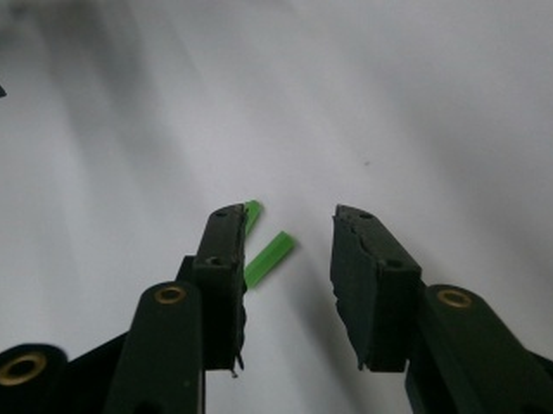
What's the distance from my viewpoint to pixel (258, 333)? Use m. 0.132 m.
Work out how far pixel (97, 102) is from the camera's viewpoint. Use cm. 18.6 cm.
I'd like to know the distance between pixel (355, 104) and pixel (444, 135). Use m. 0.037 m.
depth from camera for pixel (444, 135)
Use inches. 5.8 in.
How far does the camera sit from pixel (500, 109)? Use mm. 148 mm.
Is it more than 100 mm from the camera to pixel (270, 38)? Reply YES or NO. YES.
